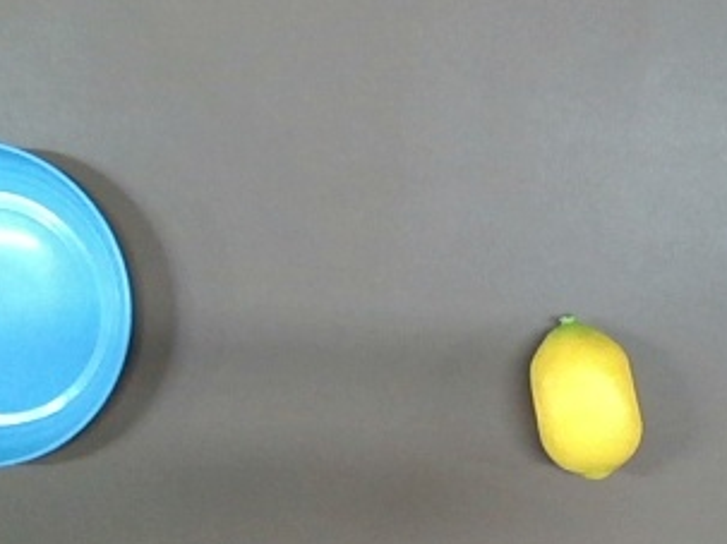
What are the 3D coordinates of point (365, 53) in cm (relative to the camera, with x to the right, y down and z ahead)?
(0.3, -12.8, 56.4)

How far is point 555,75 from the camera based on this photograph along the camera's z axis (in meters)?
0.539

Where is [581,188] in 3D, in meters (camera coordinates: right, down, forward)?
(0.128, -0.049, 0.537)

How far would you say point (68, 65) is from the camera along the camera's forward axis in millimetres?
605

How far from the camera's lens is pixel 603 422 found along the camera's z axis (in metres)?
0.479

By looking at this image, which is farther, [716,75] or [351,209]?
[351,209]

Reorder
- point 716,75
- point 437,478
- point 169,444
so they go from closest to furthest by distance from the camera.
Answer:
1. point 716,75
2. point 437,478
3. point 169,444

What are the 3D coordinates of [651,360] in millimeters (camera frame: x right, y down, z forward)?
(170, 52, 530)

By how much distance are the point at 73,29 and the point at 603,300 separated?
35.9cm

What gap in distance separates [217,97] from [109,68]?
2.72 inches

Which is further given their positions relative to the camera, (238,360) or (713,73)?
(238,360)

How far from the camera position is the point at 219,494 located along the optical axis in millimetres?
591

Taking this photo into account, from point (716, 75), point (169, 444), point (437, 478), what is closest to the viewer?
point (716, 75)

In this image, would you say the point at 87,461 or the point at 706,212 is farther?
the point at 87,461

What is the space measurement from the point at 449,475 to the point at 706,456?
0.155 metres

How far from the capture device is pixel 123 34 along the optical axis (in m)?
0.597

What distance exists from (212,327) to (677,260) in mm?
284

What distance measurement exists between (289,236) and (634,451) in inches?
9.65

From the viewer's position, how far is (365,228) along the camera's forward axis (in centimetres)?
56.6

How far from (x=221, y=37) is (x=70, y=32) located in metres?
0.094

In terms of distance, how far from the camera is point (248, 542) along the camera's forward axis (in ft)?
1.930

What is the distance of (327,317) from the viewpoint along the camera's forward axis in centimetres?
57.3

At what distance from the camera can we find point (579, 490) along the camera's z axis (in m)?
0.541
